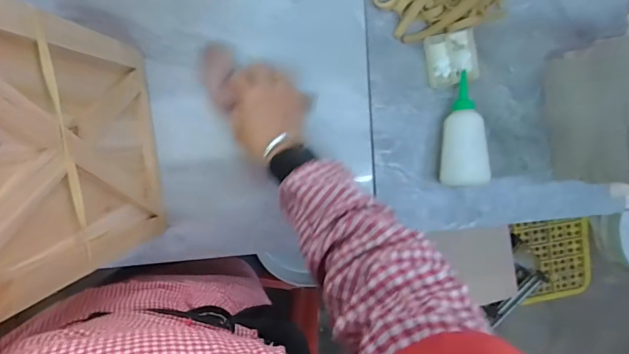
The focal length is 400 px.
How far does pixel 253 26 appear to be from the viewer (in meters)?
0.561

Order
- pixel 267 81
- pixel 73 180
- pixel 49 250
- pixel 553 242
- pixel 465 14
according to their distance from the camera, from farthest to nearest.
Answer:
pixel 553 242
pixel 465 14
pixel 267 81
pixel 73 180
pixel 49 250

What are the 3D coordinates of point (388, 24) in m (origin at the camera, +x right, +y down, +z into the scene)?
(0.102, -0.212, 0.552)

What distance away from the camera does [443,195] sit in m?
0.599

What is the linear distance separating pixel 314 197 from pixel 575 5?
19.98 inches

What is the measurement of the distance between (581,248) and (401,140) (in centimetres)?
81.0

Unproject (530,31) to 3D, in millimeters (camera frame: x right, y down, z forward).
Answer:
(314, -211, 576)

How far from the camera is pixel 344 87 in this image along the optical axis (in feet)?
1.896

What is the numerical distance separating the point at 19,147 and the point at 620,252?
1.268 metres

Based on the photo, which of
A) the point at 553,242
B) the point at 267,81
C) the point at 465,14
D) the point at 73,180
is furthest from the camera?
the point at 553,242

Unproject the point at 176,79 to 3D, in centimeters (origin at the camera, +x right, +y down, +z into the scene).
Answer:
(-18.8, -13.3, 54.1)

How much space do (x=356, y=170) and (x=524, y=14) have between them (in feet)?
1.085

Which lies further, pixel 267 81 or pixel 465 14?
pixel 465 14

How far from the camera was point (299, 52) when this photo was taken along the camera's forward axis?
57.6cm

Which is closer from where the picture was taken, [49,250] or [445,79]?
[49,250]

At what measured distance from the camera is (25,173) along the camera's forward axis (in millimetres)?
279

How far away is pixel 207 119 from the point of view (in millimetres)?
564

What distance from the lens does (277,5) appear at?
553mm

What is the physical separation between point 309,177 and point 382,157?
0.204 metres

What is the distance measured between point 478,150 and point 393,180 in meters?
0.122

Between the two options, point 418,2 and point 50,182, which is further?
point 418,2

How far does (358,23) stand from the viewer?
554 millimetres

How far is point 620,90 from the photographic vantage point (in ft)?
1.547
